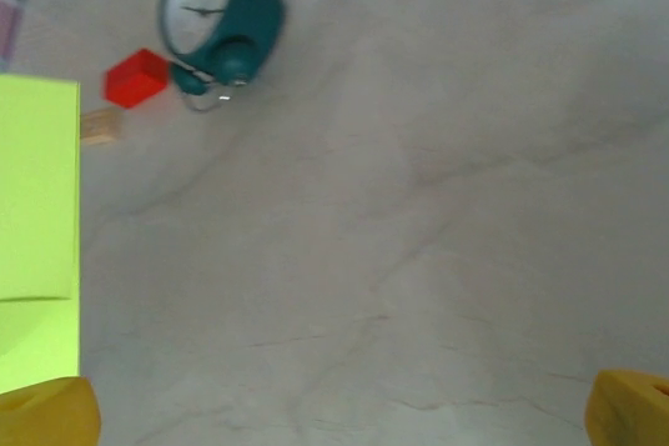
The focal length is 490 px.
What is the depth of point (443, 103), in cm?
29.1
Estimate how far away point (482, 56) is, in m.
0.284
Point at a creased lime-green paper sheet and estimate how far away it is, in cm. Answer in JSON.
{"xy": [9, 128], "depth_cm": 20.1}
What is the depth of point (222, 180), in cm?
38.2
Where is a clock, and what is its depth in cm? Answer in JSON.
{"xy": [220, 18], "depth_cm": 33.9}
